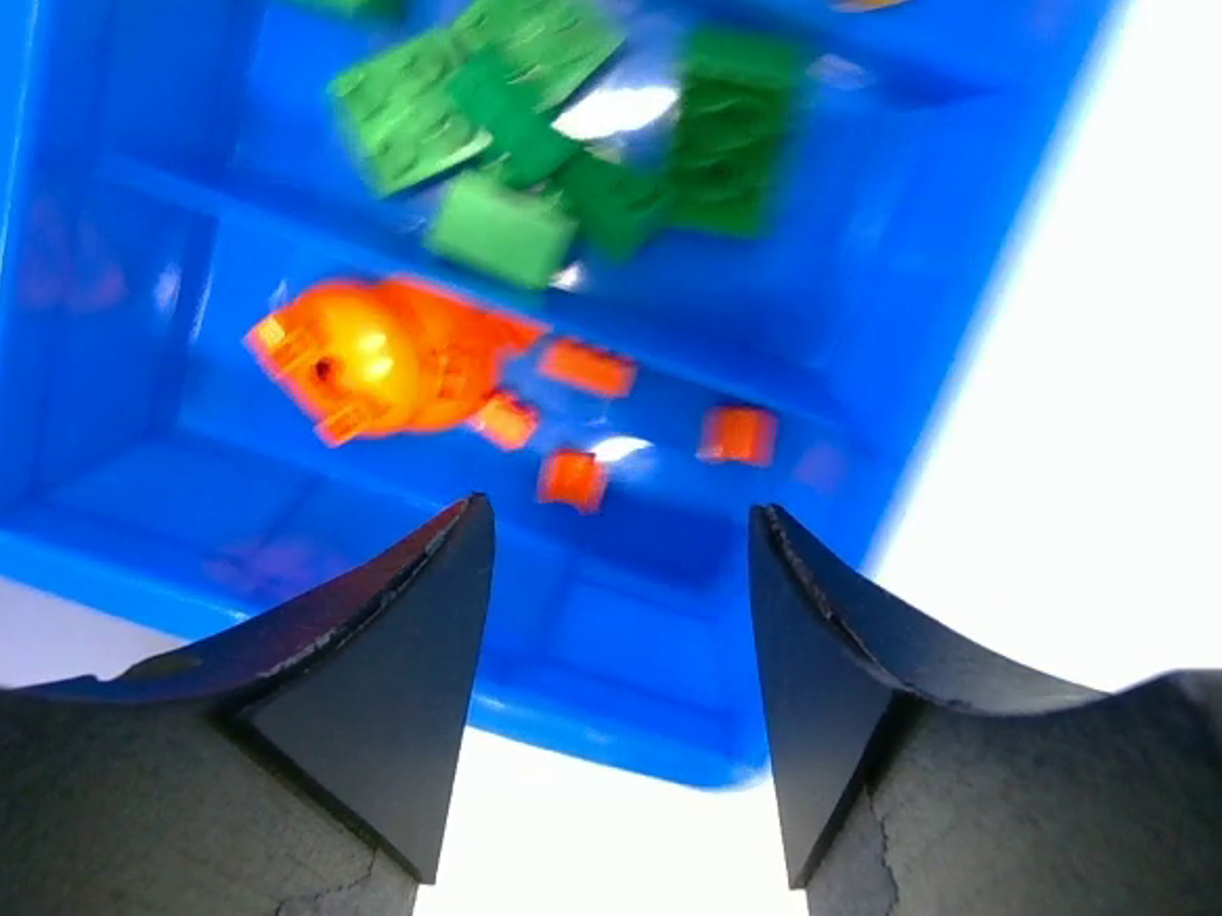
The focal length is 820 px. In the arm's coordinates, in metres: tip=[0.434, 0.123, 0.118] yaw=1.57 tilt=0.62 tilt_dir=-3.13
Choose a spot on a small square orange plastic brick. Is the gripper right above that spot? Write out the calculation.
Small square orange plastic brick: pixel (740, 434)
Going straight down, the gripper lands at: (637, 391)
Gap right in the image ≈ 0.032 m
Gap up in the image ≈ -0.012 m
Image right, in the arm's axes = (cos(yaw), sin(yaw)) = (cos(1.57), sin(1.57)) = (0.001, 1.000)
Image up, in the arm's axes = (-sin(yaw), cos(yaw)) = (-1.000, 0.001)
Move = gap right × image right + gap up × image up = 0.032 × (0.001, 1.000) + (-0.012) × (-1.000, 0.001) = (0.012, 0.032) m
New position = tip + move = (0.434, 0.123) + (0.012, 0.032) = (0.446, 0.155) m
Length of the move = √(0.012² + 0.032²) = 0.034 m
Lined up (within 0.02 m)? 0.034 ≥ 0.02, so no
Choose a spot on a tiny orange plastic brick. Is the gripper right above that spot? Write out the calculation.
Tiny orange plastic brick: pixel (577, 363)
Going straight down, the gripper lands at: (637, 391)
Gap right in the image ≈ -0.017 m
Gap up in the image ≈ 0.010 m
Image right, in the arm's axes = (cos(yaw), sin(yaw)) = (cos(1.57), sin(1.57)) = (0.001, 1.000)
Image up, in the arm's axes = (-sin(yaw), cos(yaw)) = (-1.000, 0.001)
Move = gap right × image right + gap up × image up = -0.017 × (0.001, 1.000) + 0.010 × (-1.000, 0.001) = (-0.010, -0.017) m
New position = tip + move = (0.434, 0.123) + (-0.010, -0.017) = (0.424, 0.106) m
Length of the move = √((-0.010)² + (-0.017)²) = 0.01972 m
Lined up (within 0.02 m)? 0.01972 < 0.02, so yes
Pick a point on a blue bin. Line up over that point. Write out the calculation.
Blue bin: pixel (172, 179)
Going straight down, the gripper lands at: (637, 391)
Gap right in the image ≈ -0.103 m
Gap up in the image ≈ 0.060 m
Image right, in the arm's axes = (cos(yaw), sin(yaw)) = (cos(1.57), sin(1.57)) = (0.001, 1.000)
Image up, in the arm's axes = (-sin(yaw), cos(yaw)) = (-1.000, 0.001)
Move = gap right × image right + gap up × image up = -0.103 × (0.001, 1.000) + 0.060 × (-1.000, 0.001) = (-0.060, -0.103) m
New position = tip + move = (0.434, 0.123) + (-0.060, -0.103) = (0.374, 0.020) m
Length of the move = √((-0.060)² + (-0.103)²) = 0.119 m
Lined up before the move (within 0.02 m)? 0.119 ≥ 0.02, so no
